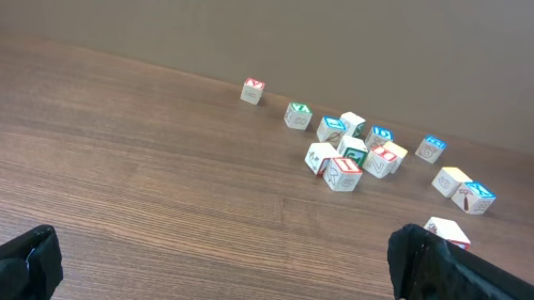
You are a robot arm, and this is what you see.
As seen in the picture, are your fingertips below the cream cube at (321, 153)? yes
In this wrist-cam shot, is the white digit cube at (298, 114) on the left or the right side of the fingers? right
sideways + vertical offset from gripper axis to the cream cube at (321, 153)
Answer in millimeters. 113 to the right, 158 down
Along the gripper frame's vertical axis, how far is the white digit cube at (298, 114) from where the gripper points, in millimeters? 153 down
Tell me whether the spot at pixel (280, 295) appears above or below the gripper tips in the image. below
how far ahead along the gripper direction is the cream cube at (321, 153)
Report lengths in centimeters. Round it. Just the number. 31
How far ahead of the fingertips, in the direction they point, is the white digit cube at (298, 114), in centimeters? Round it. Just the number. 41
